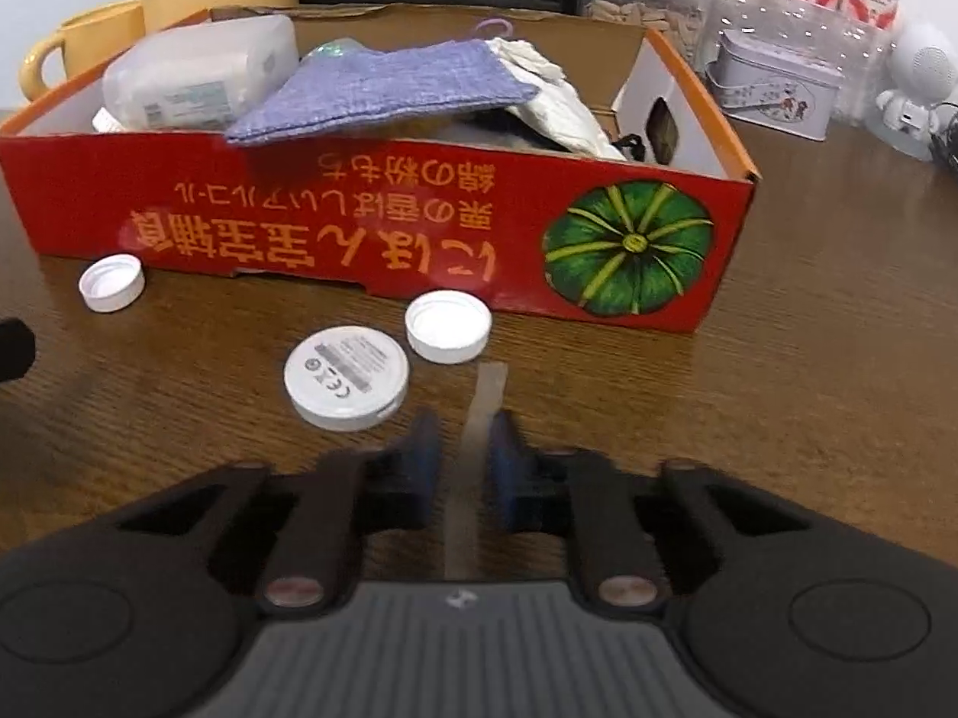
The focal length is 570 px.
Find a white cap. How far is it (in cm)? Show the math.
Pixel: (447, 323)
Endpoints: (406, 327), (491, 327)
Size in pixels = 491 - 406 = 85 px
True size ≈ 2.9 cm
Distance from the camera = focal length * true size / size in pixels = 570 * 2.9 / 85 = 19.4 cm
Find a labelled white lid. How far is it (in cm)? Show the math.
Pixel: (346, 378)
Endpoints: (284, 378), (408, 378)
Size in pixels = 408 - 284 = 124 px
True size ≈ 4.1 cm
Distance from the camera = focal length * true size / size in pixels = 570 * 4.1 / 124 = 18.8 cm
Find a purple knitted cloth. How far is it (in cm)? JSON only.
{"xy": [362, 85], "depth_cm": 18.5}
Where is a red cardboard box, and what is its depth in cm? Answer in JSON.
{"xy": [540, 233], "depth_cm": 19.1}
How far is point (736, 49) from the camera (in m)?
0.388
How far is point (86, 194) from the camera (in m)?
0.204
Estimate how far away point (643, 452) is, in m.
0.170
